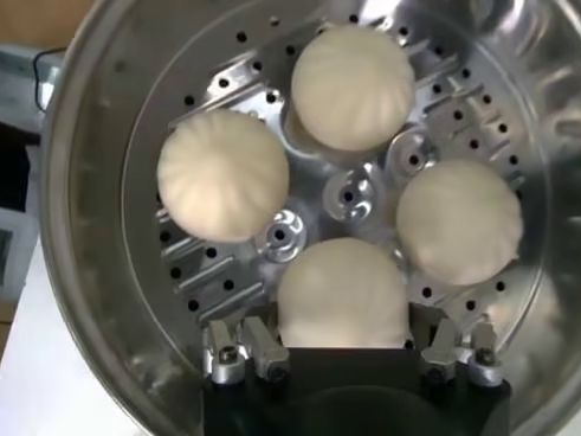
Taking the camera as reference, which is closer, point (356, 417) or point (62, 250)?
point (356, 417)

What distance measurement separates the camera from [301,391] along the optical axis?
0.458ft

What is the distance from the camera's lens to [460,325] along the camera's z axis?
24.7 centimetres

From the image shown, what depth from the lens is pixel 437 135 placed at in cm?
25.9

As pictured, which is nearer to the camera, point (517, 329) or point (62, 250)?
point (62, 250)

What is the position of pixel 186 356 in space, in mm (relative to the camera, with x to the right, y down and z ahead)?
(-60, 81, 235)

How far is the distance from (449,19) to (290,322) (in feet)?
0.726

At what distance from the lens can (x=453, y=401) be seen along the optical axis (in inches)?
5.19

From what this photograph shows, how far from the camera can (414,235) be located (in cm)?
23.6

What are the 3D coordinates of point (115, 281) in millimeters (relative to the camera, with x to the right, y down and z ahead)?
(-93, 34, 218)

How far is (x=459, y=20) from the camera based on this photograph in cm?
25.2

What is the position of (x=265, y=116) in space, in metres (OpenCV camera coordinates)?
(-0.016, -0.065, 0.257)

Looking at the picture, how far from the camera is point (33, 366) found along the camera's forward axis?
389 mm

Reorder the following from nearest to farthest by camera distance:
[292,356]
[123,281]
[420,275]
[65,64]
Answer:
[292,356], [65,64], [123,281], [420,275]

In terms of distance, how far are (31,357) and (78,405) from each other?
0.064 meters

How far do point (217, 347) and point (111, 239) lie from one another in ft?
0.373

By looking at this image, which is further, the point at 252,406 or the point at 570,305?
the point at 570,305

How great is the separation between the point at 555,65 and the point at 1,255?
1.059m

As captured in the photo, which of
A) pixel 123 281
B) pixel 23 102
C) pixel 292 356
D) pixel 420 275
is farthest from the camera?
pixel 23 102

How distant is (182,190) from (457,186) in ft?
0.504

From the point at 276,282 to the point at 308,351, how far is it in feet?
0.296

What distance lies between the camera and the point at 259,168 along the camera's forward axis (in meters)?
0.221

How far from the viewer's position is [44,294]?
395 millimetres
